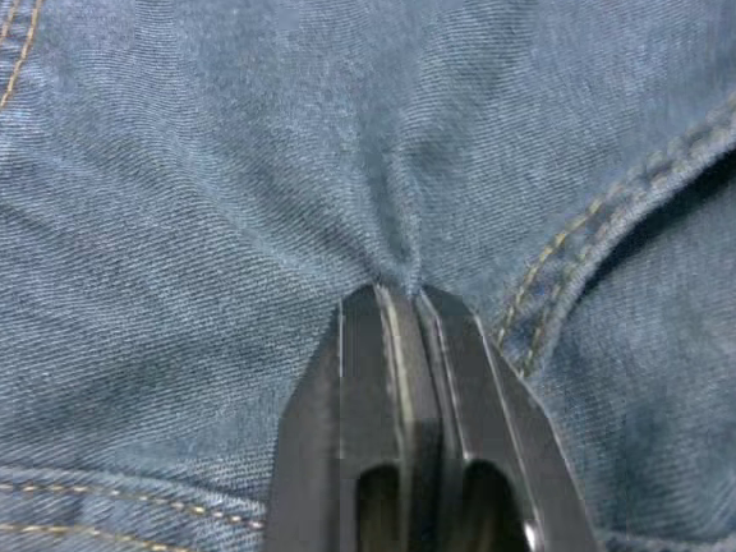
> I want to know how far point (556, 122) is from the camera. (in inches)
I'd estimate 3.8 in.
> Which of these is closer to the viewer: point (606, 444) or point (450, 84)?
The closer one is point (606, 444).
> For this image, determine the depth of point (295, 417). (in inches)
2.5 in, roughly.
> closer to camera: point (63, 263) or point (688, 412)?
Point (688, 412) is in front.
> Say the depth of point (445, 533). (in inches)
2.4 in, roughly.
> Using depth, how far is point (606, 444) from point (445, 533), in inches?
I'd say 1.3 in.
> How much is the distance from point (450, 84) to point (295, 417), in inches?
Somewhere around 3.0 in.
